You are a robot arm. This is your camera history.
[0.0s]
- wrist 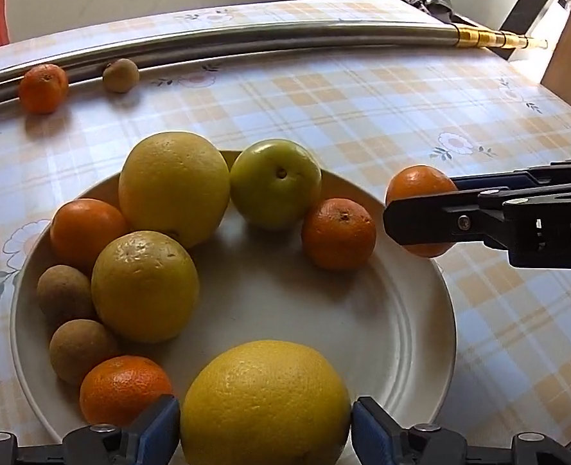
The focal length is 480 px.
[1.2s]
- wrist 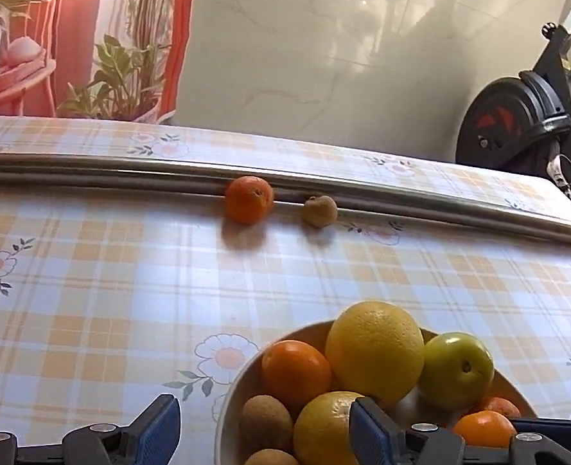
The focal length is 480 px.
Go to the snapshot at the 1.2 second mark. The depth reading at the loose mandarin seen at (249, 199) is 38 cm.
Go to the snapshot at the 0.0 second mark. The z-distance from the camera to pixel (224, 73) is 40 cm.
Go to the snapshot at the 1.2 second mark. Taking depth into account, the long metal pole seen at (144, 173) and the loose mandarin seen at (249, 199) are 9 cm apart.
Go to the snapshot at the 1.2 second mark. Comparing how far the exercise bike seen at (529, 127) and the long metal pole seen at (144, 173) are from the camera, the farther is the exercise bike.
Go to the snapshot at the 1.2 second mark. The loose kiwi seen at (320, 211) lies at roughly 40 cm from the camera.
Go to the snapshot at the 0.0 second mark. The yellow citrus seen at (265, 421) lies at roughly 11 cm from the camera.
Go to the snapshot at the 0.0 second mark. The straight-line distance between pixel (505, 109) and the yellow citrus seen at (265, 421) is 43 cm.
